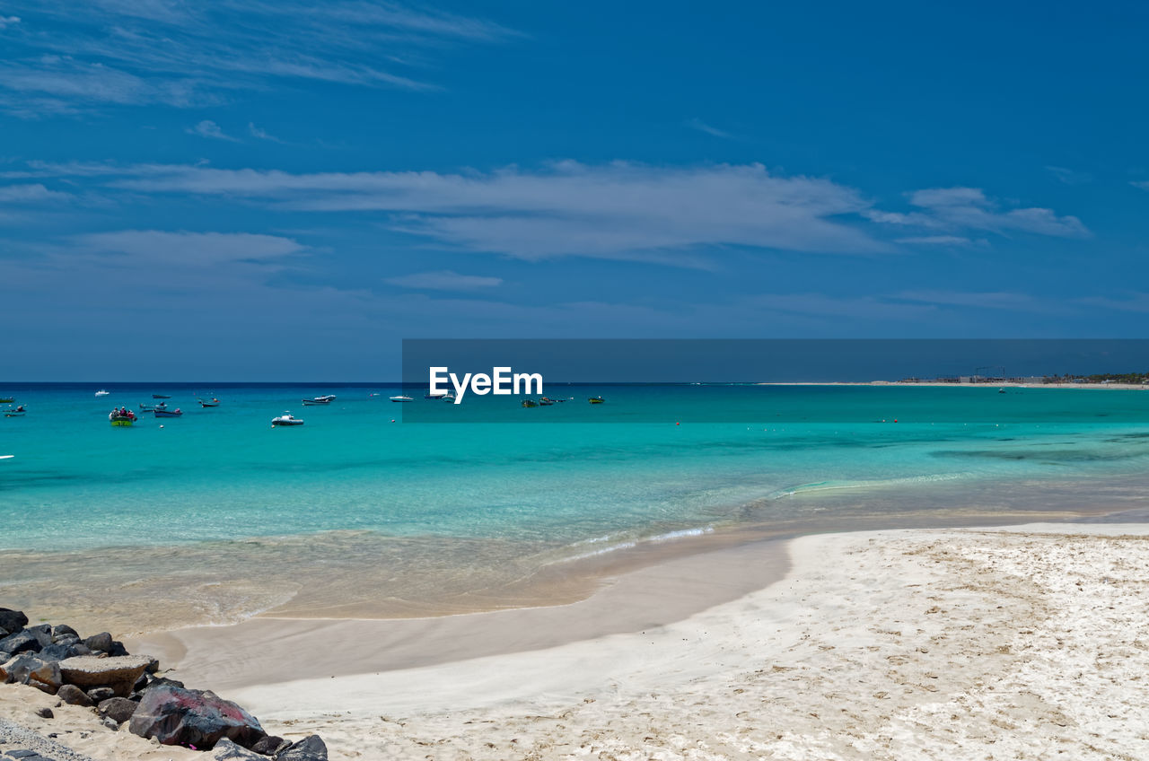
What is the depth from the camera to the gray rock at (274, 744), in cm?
585.9
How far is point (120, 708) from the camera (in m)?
6.473
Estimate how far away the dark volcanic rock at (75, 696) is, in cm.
685.5
